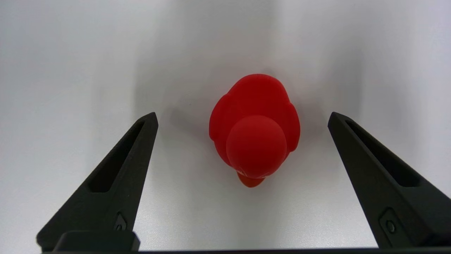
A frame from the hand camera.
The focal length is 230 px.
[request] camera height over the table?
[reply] Around 13.5 centimetres.
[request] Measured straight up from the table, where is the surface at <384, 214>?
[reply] Around 5.6 centimetres.
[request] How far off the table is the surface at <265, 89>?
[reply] Around 2.3 centimetres.
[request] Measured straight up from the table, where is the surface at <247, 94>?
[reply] Around 2.3 centimetres.
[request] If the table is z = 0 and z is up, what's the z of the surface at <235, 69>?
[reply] Around 0.0 centimetres.
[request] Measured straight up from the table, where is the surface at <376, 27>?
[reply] Around 0.0 centimetres.
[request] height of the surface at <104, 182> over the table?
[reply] Around 5.6 centimetres.
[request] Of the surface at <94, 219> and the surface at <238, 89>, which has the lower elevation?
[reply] The surface at <238, 89>.
